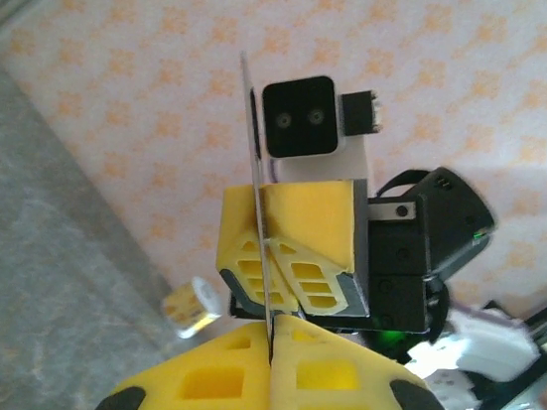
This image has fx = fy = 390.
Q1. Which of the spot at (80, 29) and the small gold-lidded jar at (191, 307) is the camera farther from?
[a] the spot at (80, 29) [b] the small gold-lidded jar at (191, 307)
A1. [a]

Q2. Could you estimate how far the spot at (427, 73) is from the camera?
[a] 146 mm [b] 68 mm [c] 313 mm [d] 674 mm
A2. [d]

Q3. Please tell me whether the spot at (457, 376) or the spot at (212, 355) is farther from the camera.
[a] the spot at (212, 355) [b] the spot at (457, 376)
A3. [b]

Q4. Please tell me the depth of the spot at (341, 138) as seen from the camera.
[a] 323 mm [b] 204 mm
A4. [b]

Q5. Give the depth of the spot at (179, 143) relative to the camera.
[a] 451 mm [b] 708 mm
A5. [b]

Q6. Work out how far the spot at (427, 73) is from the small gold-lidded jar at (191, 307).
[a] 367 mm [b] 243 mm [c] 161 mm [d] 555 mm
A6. [d]

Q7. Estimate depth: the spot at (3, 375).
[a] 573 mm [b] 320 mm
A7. [b]

